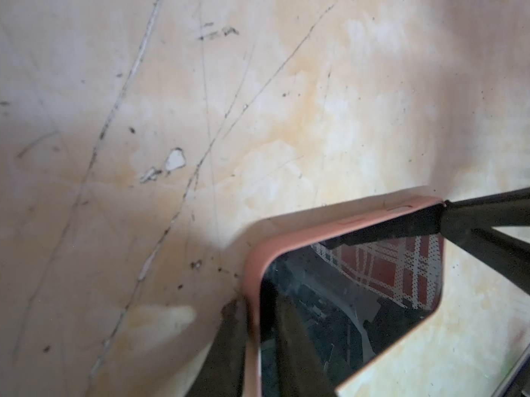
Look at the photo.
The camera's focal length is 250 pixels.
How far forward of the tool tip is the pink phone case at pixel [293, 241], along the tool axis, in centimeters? About 1.8 cm, forward only.
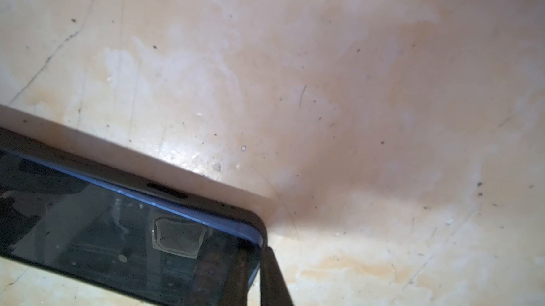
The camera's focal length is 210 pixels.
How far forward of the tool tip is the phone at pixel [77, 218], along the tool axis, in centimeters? About 1.5 cm, forward only.
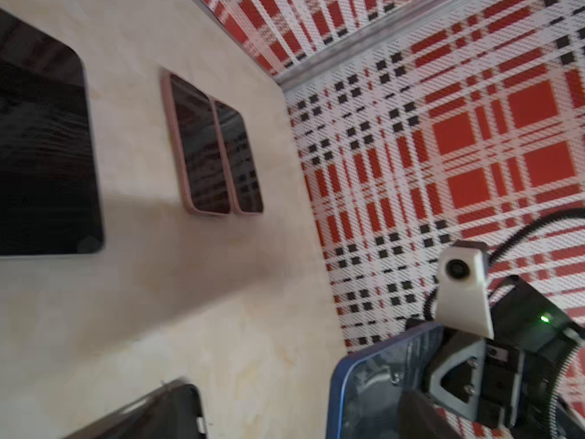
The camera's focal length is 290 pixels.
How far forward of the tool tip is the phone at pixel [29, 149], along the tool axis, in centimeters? About 12.2 cm, forward only.
